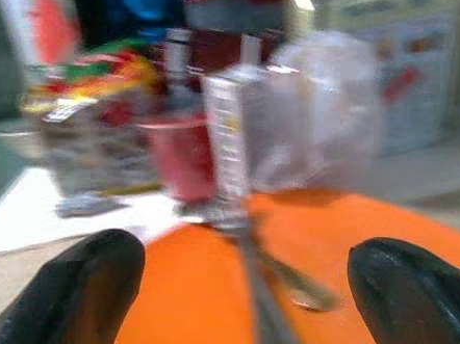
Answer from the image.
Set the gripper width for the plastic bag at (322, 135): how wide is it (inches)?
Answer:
It measures about 3.7 inches.
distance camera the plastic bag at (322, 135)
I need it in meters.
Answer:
I'd say 0.326 meters.
